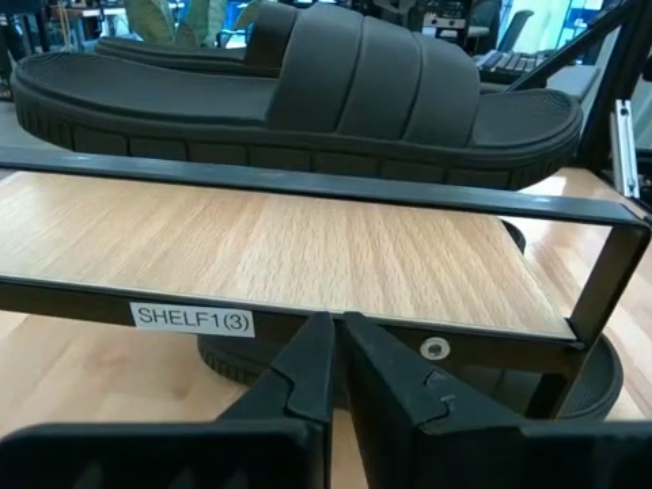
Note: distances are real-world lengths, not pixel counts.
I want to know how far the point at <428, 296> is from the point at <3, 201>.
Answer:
15.0 cm
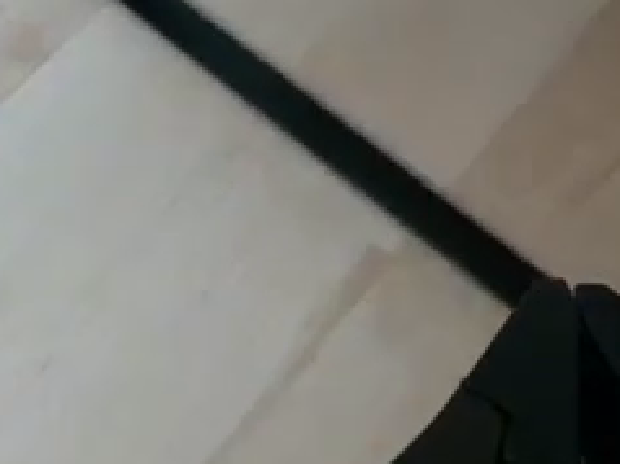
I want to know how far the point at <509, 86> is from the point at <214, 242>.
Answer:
7.7 cm
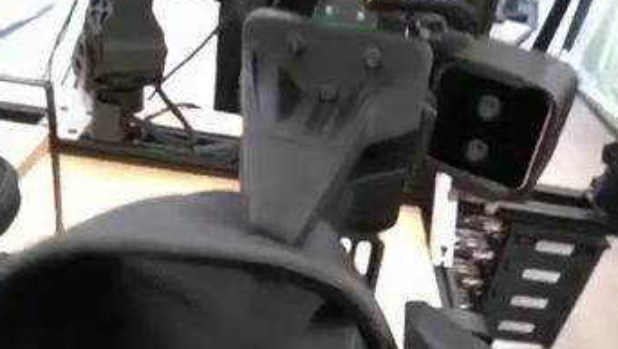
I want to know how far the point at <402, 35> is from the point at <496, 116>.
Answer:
5.2 cm
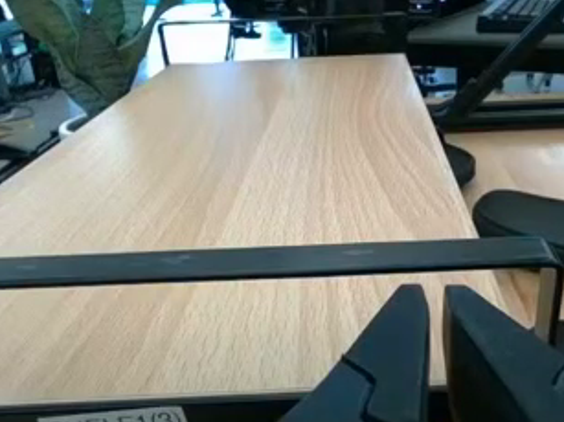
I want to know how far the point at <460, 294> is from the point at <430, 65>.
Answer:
107.7 cm
